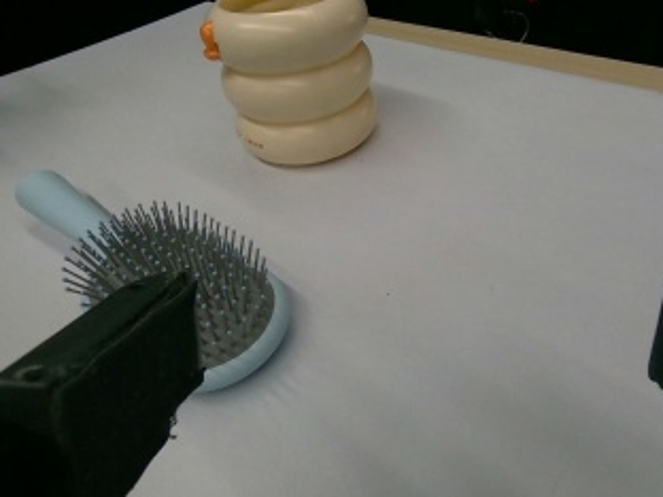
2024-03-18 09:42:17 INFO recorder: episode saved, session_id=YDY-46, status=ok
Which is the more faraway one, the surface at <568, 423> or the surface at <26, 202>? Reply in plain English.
That's the surface at <26, 202>.
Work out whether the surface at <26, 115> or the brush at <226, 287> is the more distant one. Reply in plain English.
My answer is the surface at <26, 115>.
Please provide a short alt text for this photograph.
A robot gripper hovers over a white table holding a pale blue hairbrush and a cream ringed container.
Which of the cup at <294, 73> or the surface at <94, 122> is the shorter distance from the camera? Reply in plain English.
Going with the cup at <294, 73>.
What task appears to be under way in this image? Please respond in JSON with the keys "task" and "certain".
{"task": "possibly reaching for an object on the table with a gripper", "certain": false}
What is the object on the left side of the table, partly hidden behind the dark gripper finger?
A light blue hairbrush
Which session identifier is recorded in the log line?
The session identifier recorded in the log line is YDY-46.
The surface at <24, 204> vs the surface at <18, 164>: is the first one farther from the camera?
Nope.
